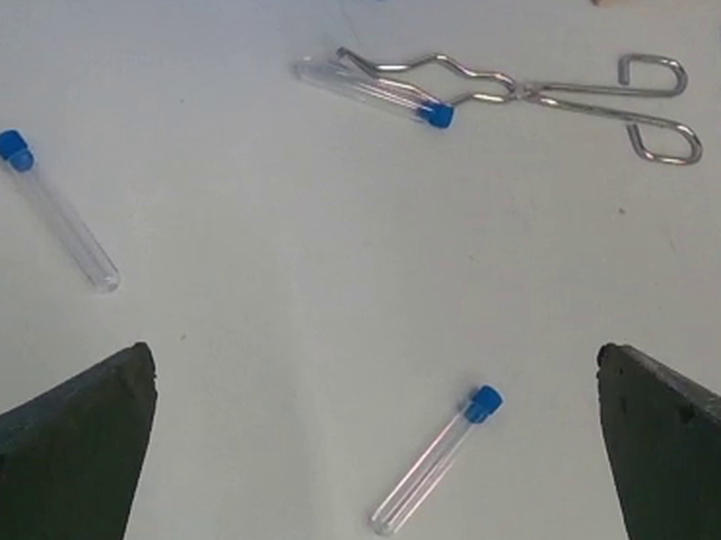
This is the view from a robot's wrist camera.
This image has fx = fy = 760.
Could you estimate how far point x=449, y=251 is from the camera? 39.7 centimetres
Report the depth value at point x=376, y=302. 37.7 centimetres
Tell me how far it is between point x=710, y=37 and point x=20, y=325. 46.0 centimetres
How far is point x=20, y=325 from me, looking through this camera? 32.9 centimetres
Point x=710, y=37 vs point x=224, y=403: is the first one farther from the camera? yes
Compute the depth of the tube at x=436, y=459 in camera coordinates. 35.8 centimetres
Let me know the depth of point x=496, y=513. 35.7 centimetres
